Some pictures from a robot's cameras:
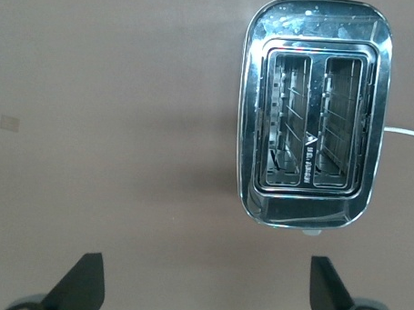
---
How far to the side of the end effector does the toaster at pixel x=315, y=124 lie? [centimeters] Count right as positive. 10.0
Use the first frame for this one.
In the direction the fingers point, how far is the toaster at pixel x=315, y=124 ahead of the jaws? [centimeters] 21.6
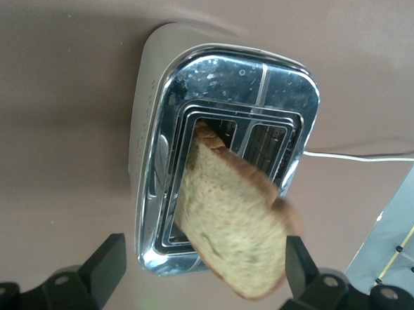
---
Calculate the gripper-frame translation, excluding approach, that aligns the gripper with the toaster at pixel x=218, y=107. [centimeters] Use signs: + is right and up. (0.5, 8.1)
